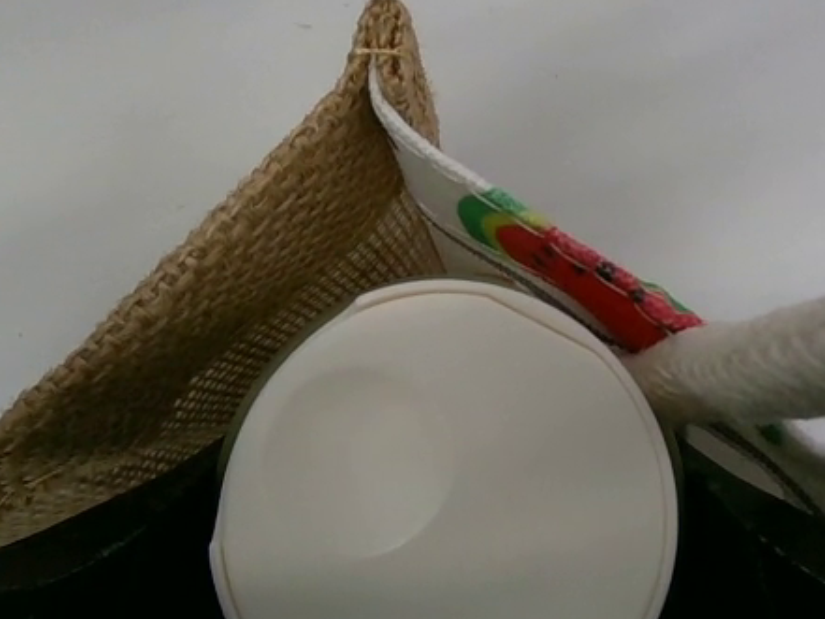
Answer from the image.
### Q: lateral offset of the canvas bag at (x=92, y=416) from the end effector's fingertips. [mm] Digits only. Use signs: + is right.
-44

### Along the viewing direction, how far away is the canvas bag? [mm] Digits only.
93

